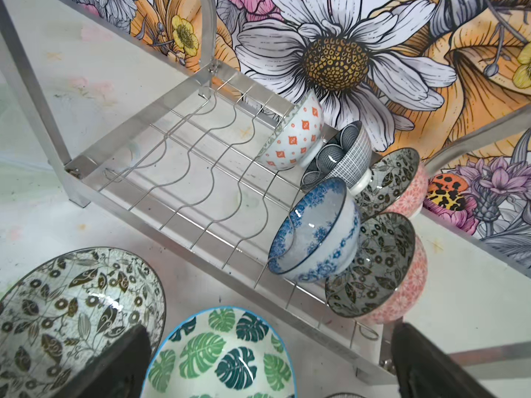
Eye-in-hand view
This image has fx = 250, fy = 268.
range to the blue-white floral bowl at pixel column 315, row 230 from gripper tips (inches):
9
